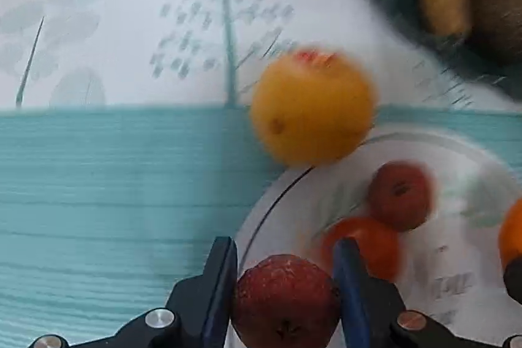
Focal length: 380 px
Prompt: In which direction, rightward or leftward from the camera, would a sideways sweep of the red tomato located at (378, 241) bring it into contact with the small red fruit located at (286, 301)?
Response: leftward

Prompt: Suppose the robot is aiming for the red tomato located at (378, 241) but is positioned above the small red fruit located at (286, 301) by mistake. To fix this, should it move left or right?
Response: right

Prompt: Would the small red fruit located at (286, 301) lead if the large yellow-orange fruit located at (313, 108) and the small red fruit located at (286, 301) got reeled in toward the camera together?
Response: yes

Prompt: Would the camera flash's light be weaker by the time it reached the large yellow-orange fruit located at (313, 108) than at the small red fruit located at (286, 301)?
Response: yes

